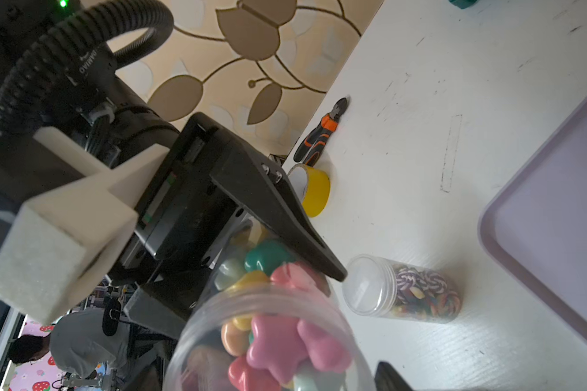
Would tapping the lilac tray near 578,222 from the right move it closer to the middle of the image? Yes.
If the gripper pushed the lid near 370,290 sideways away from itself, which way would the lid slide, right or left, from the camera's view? Right.
